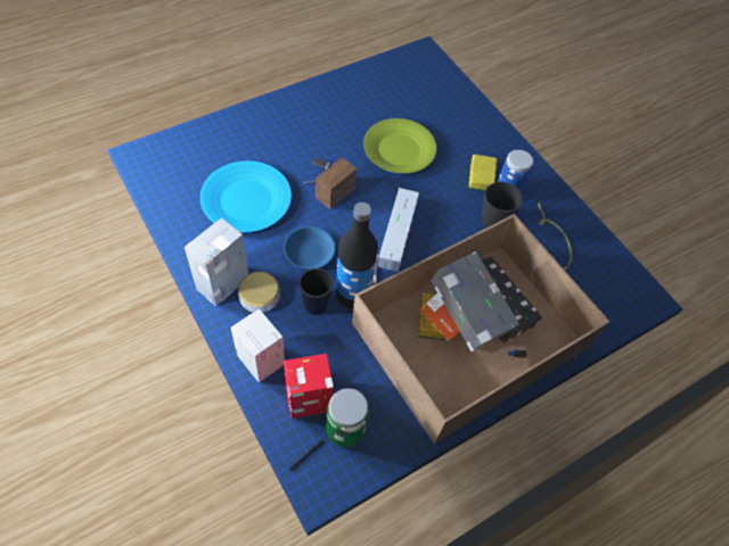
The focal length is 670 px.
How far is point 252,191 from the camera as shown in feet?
5.138

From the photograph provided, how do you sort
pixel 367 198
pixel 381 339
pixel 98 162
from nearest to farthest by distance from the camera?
pixel 381 339
pixel 367 198
pixel 98 162

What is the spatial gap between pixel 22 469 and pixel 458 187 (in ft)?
5.118

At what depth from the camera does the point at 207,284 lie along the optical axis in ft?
4.411

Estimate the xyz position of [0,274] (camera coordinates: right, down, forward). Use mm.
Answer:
(-1296, 6, 2387)

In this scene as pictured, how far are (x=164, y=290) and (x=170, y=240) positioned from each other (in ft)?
3.167

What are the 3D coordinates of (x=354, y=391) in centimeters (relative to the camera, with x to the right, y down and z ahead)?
(-1.7, 21.3, 119.7)

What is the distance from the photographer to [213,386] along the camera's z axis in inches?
87.37

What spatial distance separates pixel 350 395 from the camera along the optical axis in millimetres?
1193

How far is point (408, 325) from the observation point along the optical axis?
1.407 meters

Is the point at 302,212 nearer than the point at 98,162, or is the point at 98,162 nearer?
the point at 302,212

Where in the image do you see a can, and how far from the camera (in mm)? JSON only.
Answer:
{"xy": [259, 291], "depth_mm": 1390}

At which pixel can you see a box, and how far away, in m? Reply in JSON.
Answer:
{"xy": [218, 261], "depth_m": 1.297}

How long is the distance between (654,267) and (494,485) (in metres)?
1.102

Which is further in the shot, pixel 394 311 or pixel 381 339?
pixel 394 311

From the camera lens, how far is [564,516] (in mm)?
2070

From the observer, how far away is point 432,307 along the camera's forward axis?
4.425ft

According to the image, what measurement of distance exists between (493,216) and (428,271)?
0.730 ft

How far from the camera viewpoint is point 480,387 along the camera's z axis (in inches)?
52.94
